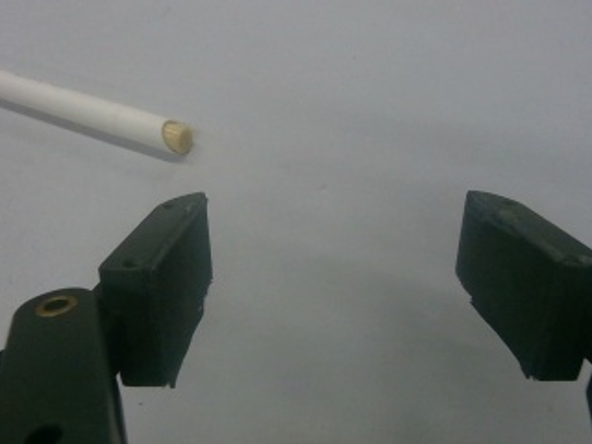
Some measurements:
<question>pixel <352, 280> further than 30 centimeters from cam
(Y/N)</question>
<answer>N</answer>
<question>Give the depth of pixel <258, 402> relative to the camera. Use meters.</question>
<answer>0.119</answer>
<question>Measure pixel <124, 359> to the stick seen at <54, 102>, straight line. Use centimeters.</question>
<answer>14.1</answer>
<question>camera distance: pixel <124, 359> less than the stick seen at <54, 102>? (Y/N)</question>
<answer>Y</answer>
